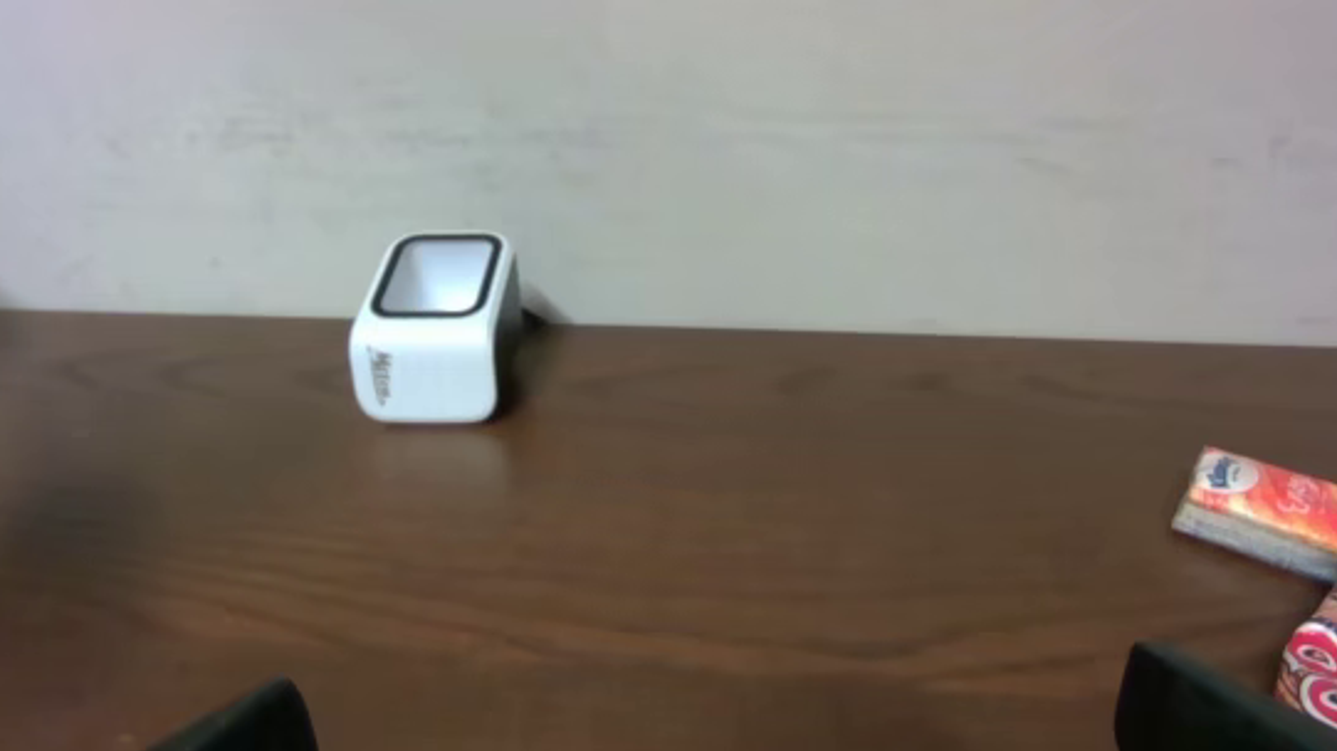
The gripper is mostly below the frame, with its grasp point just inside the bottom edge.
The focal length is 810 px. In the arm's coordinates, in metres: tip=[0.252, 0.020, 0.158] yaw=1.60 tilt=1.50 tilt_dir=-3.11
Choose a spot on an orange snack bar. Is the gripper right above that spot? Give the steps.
Orange snack bar: at (1273, 515)
Where the gripper would land: below the image
Offset right in the image ≈ 0.261 m
Offset up in the image ≈ 0.237 m
Image right, in the arm's axes = (cos(yaw), sin(yaw)) = (cos(1.60), sin(1.60)) = (-0.029, 1.000)
Image up, in the arm's axes = (-sin(yaw), cos(yaw)) = (-1.000, -0.029)
Move = offset right × image right + offset up × image up = 0.261 × (-0.029, 1.000) + 0.237 × (-1.000, -0.029) = (-0.245, 0.254) m
Goal = tip + move = (0.252, 0.020) + (-0.245, 0.254) = (0.007, 0.274) m
Distance to move = √((-0.245)² + 0.254²) = 0.353 m
Lined up (within 0.02 m)? 0.353 ≥ 0.02, so no
